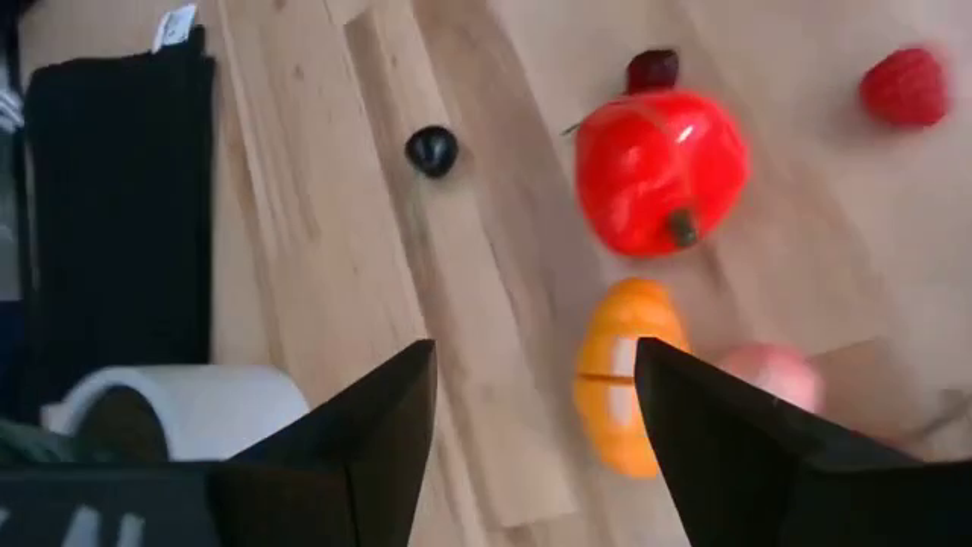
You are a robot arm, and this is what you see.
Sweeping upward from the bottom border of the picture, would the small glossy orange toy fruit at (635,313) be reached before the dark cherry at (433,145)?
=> Yes.
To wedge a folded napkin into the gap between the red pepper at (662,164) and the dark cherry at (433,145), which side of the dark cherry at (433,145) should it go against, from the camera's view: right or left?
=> Right.
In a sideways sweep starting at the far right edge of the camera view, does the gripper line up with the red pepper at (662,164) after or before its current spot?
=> Before.
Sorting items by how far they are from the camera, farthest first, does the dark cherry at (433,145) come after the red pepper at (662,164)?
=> No.
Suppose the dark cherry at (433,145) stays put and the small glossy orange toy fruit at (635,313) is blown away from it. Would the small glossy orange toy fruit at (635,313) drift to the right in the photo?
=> Yes.
